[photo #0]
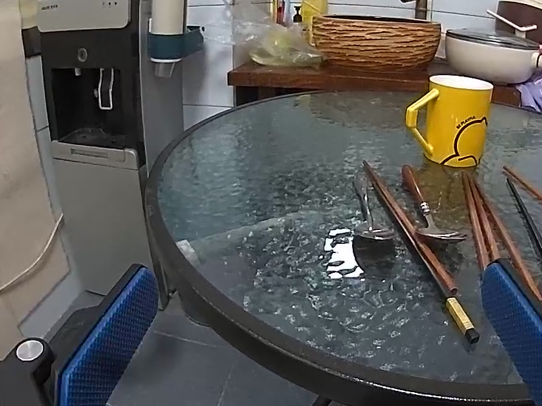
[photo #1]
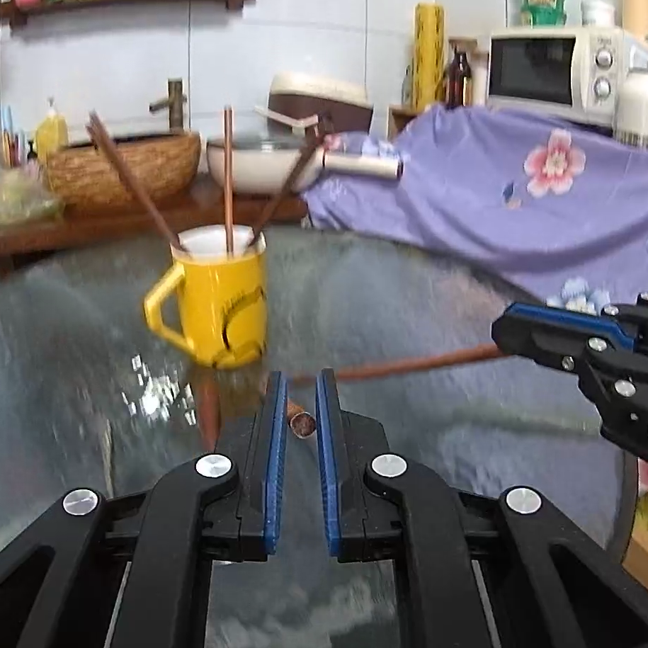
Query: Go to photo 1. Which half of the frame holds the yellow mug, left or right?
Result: left
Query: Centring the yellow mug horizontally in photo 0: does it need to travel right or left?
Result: left
